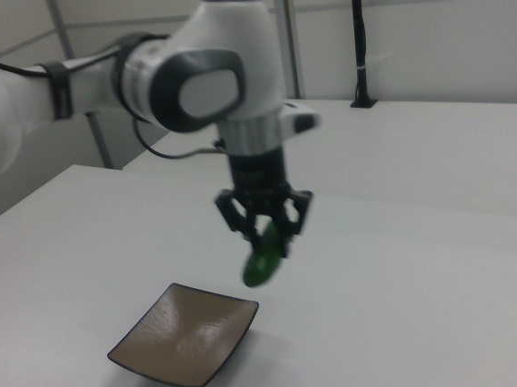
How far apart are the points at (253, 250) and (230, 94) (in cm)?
26.7
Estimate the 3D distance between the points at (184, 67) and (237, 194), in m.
0.23
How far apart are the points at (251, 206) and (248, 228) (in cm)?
4.5
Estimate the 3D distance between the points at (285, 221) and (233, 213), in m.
0.07
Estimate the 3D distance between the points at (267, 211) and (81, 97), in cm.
27.8
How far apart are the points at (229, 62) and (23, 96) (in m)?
0.21
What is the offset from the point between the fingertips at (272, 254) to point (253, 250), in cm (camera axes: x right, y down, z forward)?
-2.9, -0.7, -0.7
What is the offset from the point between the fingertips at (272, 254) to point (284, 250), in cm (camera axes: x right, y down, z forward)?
1.5, -0.8, -2.6
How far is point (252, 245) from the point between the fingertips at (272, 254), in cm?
3.5
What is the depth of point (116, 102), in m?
0.65
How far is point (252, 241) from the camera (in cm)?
77.8
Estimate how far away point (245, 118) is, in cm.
63.8
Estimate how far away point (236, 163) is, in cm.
68.4
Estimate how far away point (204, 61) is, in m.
0.57
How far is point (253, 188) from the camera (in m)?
0.69
